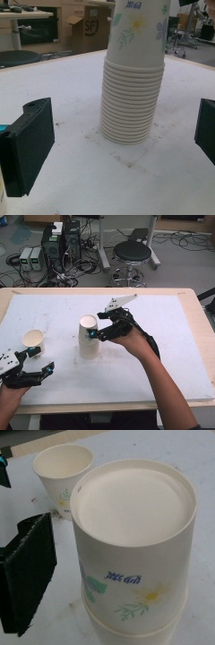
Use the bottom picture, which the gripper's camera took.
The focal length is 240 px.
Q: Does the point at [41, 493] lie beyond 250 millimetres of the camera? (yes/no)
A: Yes.
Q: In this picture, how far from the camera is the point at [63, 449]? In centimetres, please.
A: 31.2 centimetres.
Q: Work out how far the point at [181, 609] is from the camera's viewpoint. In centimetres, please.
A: 15.1 centimetres.
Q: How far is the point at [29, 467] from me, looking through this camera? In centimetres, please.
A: 42.7 centimetres.
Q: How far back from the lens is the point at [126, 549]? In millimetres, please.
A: 89 millimetres.
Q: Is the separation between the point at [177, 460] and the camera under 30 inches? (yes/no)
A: Yes.
